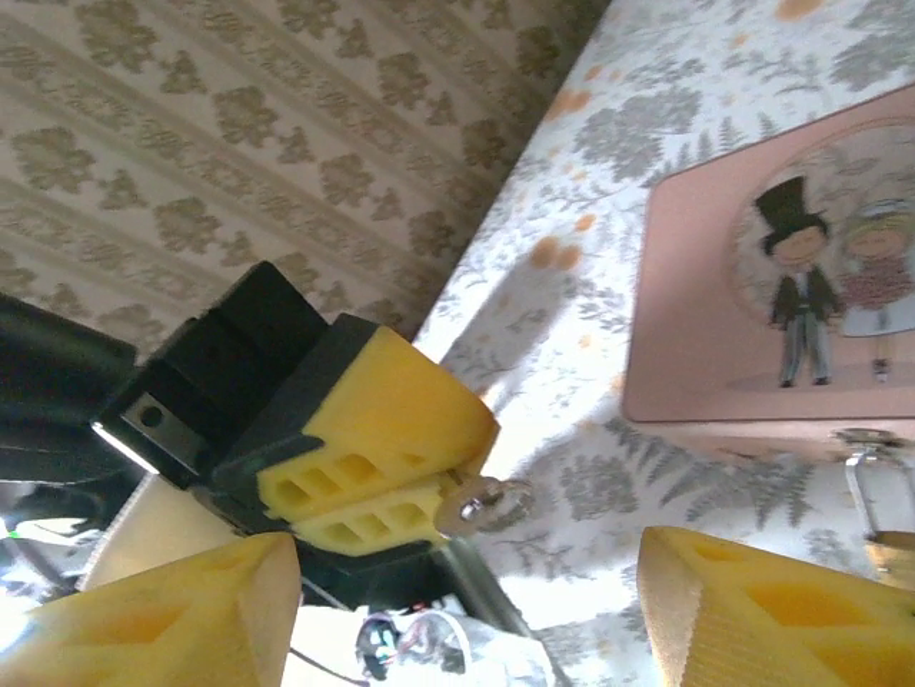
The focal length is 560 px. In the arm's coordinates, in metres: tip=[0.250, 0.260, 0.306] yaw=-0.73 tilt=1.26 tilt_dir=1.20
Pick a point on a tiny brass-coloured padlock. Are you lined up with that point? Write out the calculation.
Tiny brass-coloured padlock: at (891, 550)
Going straight down, the gripper lands: right of the picture
Error right in the picture ~ 0.009 m (measured parallel to the ground, though from here the point appears left of the landing spot)
Error up in the picture ~ 0.054 m
Picture right, in the arm's axes = (cos(yaw), sin(yaw)) = (cos(-0.73), sin(-0.73)) = (0.745, -0.667)
Picture up, in the arm's axes = (-sin(yaw), cos(yaw)) = (0.667, 0.745)
Move = error right * picture right + error up * picture up = 0.009 * (0.745, -0.667) + 0.054 * (0.667, 0.745) = (0.043, 0.034) m
New position = tip + move = (0.250, 0.260) + (0.043, 0.034) = (0.293, 0.294) m
Distance to move = sqrt(0.043**2 + 0.034**2) = 0.055 m
Lined up (within 0.02 m)? 0.055 >= 0.02, so no
